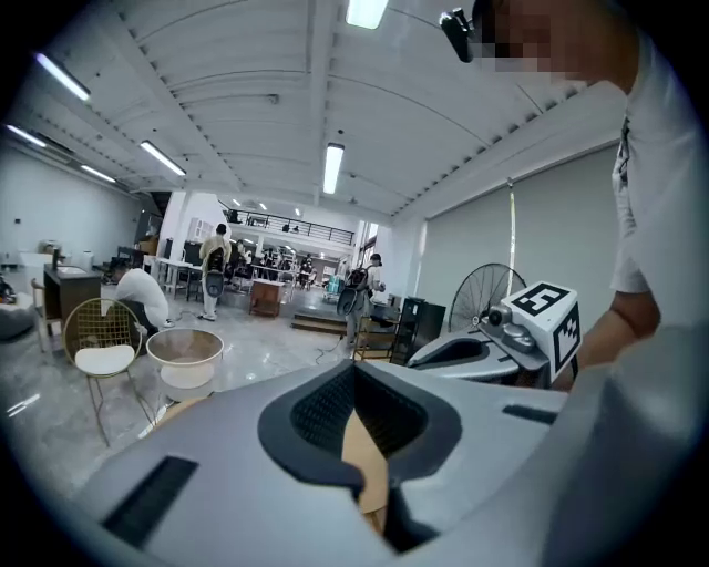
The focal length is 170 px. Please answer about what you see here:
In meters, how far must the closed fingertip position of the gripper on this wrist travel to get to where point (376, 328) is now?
2.53

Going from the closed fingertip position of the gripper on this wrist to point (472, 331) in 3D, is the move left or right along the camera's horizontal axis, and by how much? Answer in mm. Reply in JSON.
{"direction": "right", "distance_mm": 151}

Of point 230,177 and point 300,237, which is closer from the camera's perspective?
point 230,177

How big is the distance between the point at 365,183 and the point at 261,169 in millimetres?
2029

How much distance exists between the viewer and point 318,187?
9.472 feet

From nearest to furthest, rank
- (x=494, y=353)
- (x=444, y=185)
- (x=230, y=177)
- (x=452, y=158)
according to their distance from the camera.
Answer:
(x=494, y=353), (x=452, y=158), (x=444, y=185), (x=230, y=177)

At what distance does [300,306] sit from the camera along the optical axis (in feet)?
13.54

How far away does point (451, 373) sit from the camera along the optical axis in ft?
0.45

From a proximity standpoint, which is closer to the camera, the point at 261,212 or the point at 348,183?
the point at 348,183

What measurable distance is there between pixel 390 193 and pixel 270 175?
2432mm

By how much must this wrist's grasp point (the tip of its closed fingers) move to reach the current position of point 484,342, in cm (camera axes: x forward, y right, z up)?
(5.1, 14.8, -2.5)

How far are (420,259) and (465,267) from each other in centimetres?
111.9

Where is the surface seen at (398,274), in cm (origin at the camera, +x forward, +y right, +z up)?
(349.1, 96.5, 6.5)

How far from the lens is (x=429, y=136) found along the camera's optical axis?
1.49 meters

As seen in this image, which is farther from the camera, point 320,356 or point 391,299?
point 391,299

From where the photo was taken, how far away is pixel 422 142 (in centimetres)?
161.0

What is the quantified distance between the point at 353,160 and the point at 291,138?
951 mm

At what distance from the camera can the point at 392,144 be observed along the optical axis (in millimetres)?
1769

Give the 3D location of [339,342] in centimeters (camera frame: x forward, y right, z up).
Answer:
(289.9, -24.5, -119.4)

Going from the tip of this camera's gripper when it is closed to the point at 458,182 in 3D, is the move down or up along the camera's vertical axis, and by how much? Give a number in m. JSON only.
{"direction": "up", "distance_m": 1.346}

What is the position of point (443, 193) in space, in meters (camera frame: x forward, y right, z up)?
(2.213, 1.384, 1.284)

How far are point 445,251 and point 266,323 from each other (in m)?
3.48

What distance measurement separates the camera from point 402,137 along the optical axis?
1619 mm

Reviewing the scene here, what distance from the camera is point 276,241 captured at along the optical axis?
504.0cm

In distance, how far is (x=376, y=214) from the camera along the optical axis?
12.954 feet

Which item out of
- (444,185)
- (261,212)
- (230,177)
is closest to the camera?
(444,185)

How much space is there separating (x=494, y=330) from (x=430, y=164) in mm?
2616
